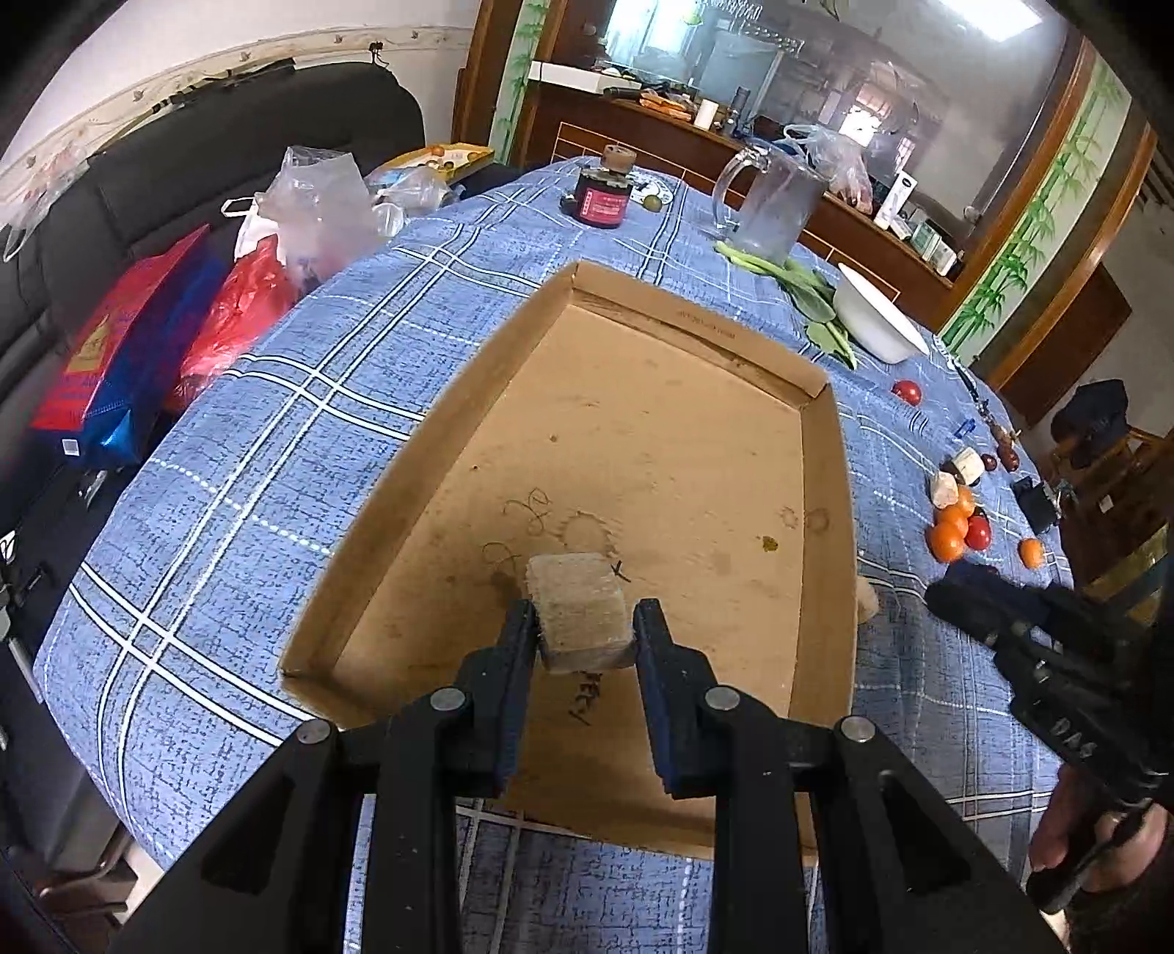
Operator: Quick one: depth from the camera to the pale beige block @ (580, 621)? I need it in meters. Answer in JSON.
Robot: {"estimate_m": 0.107}
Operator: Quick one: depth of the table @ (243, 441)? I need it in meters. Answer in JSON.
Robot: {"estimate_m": 0.175}
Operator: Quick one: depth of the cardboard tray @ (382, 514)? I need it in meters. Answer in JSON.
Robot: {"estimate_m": 0.161}
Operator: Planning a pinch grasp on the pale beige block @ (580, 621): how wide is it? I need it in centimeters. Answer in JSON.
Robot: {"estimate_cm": 2.2}
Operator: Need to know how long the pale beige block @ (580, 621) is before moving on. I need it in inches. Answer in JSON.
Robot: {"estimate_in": 1.3}
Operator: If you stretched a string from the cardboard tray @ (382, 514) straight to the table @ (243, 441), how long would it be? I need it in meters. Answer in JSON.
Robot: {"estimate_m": 0.099}
